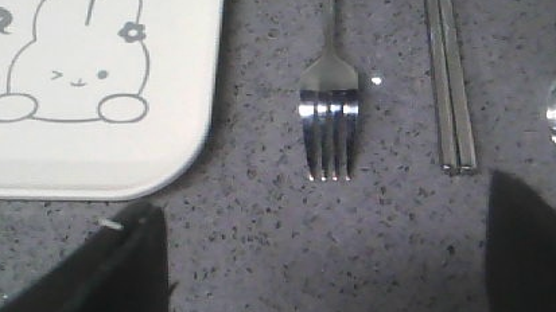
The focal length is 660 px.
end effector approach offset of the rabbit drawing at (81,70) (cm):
16.8
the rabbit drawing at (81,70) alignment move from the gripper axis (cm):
left by 10.6, then down by 3.3
